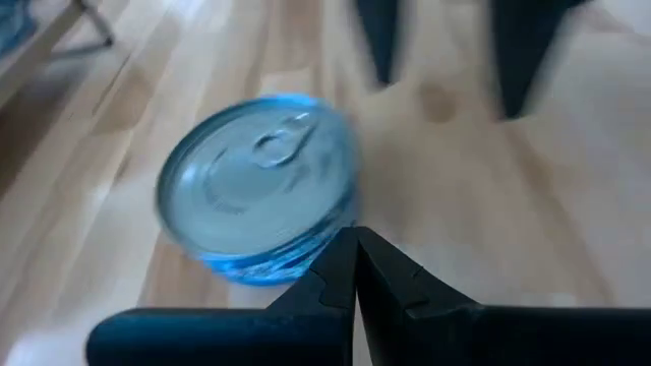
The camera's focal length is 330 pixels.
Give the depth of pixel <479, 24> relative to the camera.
I'd say 8.8 inches.
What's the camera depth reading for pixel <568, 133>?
I'd estimate 6.2 inches.
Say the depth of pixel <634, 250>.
About 4.8 inches from the camera.
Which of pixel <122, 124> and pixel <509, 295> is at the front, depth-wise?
That's pixel <509, 295>.
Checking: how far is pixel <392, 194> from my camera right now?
About 6.1 inches from the camera.
